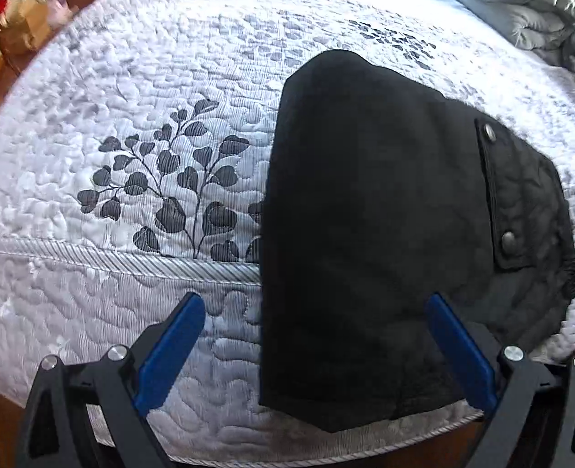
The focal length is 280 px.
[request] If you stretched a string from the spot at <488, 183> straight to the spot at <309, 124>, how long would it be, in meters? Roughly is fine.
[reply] Around 0.13 m
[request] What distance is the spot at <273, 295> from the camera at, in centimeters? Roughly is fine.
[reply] Around 16 cm
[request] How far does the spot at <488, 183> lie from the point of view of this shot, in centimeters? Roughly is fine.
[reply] Around 16 cm
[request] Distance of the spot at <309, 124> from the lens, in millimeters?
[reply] Around 167 mm
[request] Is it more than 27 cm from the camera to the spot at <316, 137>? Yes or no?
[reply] No
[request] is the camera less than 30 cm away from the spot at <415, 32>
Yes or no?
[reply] No
